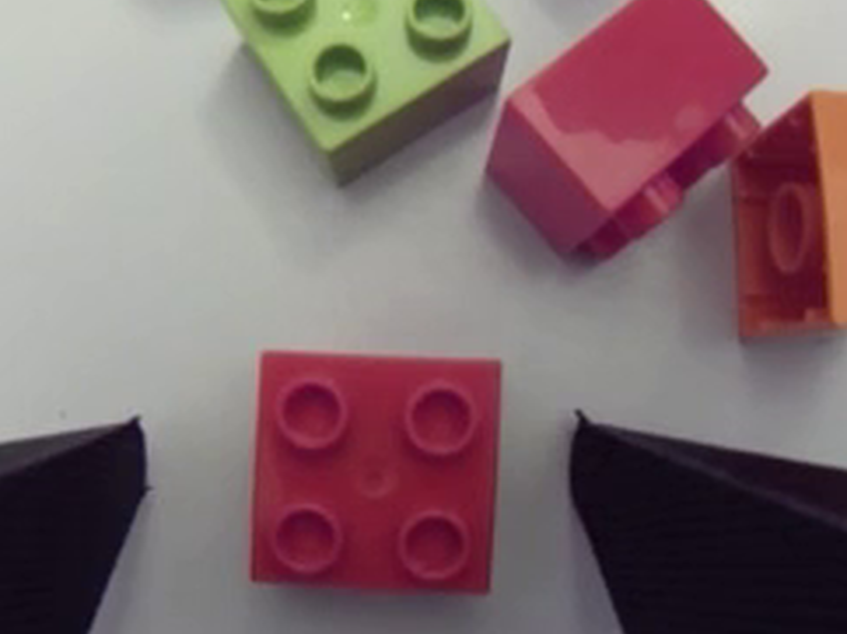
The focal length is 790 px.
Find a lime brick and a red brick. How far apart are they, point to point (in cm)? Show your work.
Lime brick: at (362, 15), depth ≈ 11.1 cm
Red brick: at (372, 471), depth ≈ 9.9 cm
Gap across the image ≈ 6.2 cm
Depth gap = 11.1 - 9.9 = 1.2 cm
Straight-line distance = √(gap across the image² + depth gap²) = √(6.2² + 1.2²) = 6.3 cm
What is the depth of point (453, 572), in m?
0.093
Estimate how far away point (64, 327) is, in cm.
12.5
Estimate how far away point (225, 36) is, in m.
0.132
